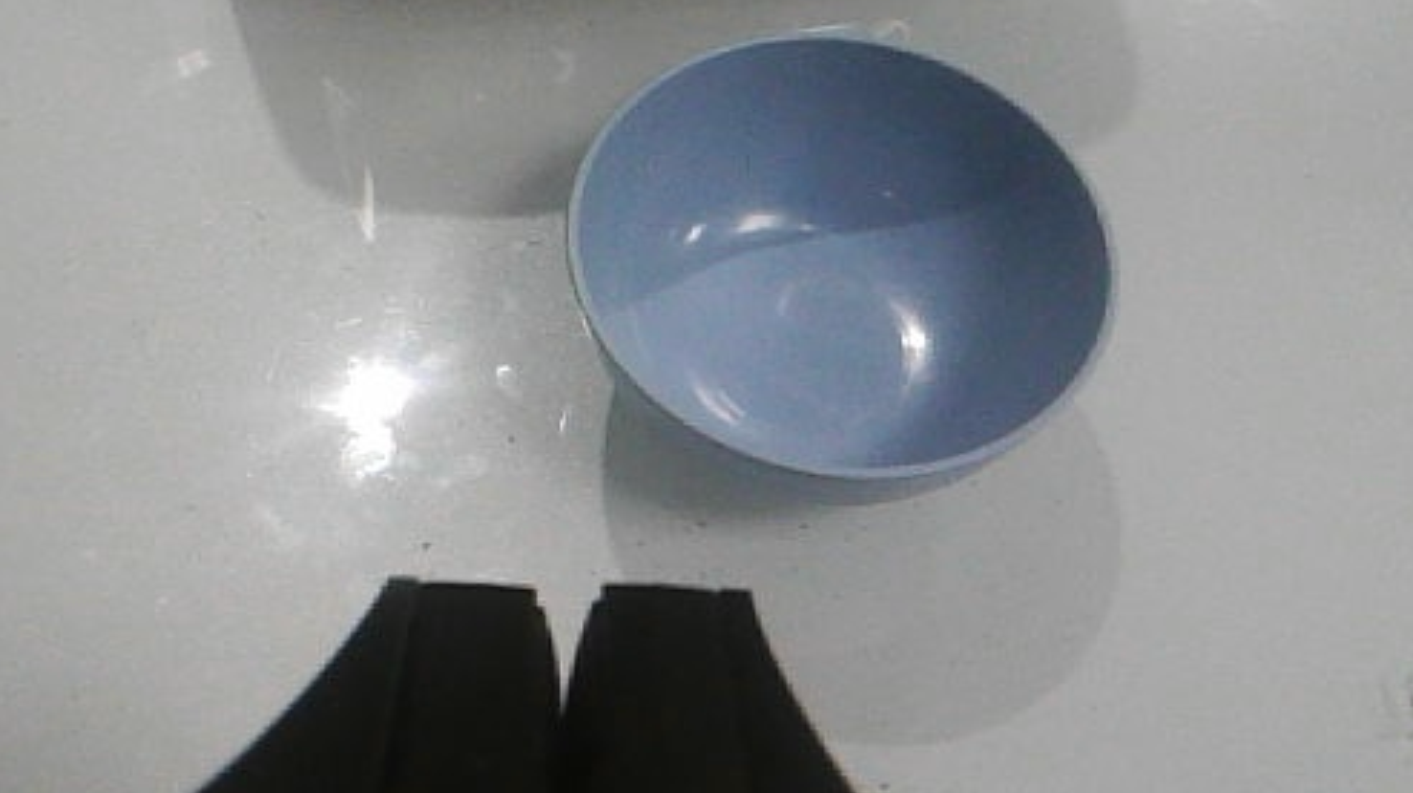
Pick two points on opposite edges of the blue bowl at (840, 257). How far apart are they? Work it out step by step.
True span ≈ 13.1 cm
Opposite edges: (592, 149), (1087, 366)
Apparent span = sqrt((1087 - 592)^2 + (366 - 149)^2) = 540 px
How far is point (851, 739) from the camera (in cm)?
34.2
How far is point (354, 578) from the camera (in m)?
0.36
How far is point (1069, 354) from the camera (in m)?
0.34
